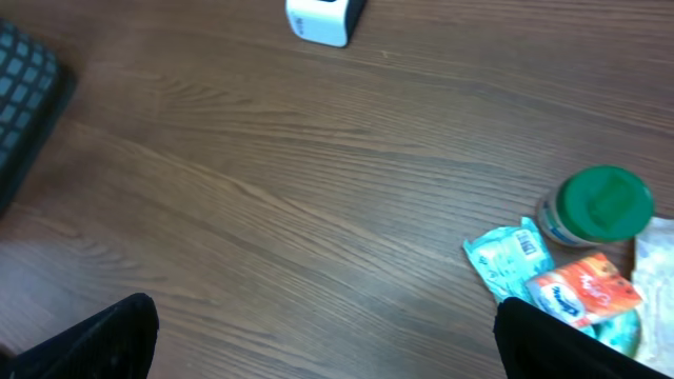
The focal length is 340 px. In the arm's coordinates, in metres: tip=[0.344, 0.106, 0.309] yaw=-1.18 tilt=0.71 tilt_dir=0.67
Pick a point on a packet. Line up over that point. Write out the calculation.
Packet: pixel (581, 293)
Going straight down, the gripper lands at: (398, 284)
Offset right in the image: about 0.164 m
Offset up in the image: about -0.005 m
Image right, in the arm's axes = (cos(yaw), sin(yaw)) = (cos(-1.18), sin(-1.18)) = (0.381, -0.925)
Image up, in the arm's axes = (-sin(yaw), cos(yaw)) = (0.925, 0.381)
Move = offset right * image right + offset up * image up = 0.164 * (0.381, -0.925) + (-0.005) * (0.925, 0.381) = (0.058, -0.154) m
New position = tip + move = (0.344, 0.106) + (0.058, -0.154) = (0.402, -0.048) m
Length of the move = sqrt(0.058^2 + (-0.154)^2) = 0.165 m
Lined up to begin with (within 0.02 m)? 0.165 >= 0.02, so no
